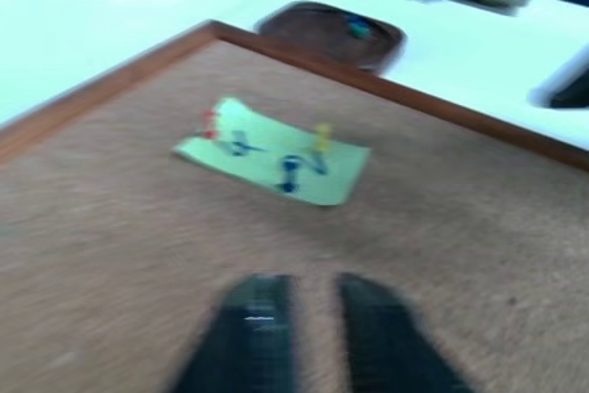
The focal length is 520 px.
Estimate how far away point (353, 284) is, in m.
0.089
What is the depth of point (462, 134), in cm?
27.5
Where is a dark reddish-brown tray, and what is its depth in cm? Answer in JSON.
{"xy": [331, 33], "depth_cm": 35.7}
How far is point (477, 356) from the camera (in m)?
0.171
